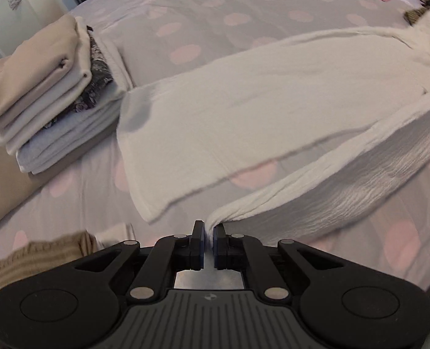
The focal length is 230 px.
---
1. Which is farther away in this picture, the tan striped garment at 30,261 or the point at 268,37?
point at 268,37
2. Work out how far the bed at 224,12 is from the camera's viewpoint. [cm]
49.1
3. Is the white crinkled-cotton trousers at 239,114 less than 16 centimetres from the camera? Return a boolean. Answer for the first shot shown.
False
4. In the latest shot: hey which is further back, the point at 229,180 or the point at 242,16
point at 242,16
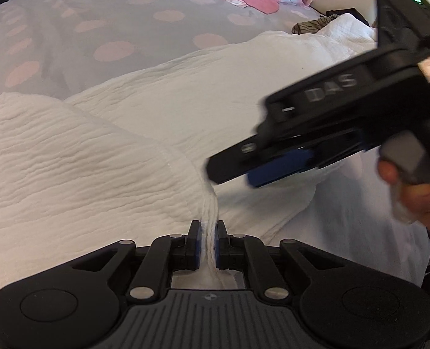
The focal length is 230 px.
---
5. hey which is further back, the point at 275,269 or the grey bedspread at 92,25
grey bedspread at 92,25
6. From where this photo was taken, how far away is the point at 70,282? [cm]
5.7
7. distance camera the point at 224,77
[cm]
30.0
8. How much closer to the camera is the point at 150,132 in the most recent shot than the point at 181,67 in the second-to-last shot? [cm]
18.7
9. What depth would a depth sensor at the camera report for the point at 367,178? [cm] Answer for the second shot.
26.6
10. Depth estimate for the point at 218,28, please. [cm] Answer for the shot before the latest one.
46.2
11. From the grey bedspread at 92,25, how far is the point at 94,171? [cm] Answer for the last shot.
38.9
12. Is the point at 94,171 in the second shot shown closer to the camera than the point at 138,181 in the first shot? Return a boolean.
True
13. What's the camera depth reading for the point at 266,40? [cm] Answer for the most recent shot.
34.4
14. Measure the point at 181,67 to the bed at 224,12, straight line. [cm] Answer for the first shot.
23.8
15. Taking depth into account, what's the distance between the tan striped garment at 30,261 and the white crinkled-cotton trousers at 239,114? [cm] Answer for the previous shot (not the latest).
35.7
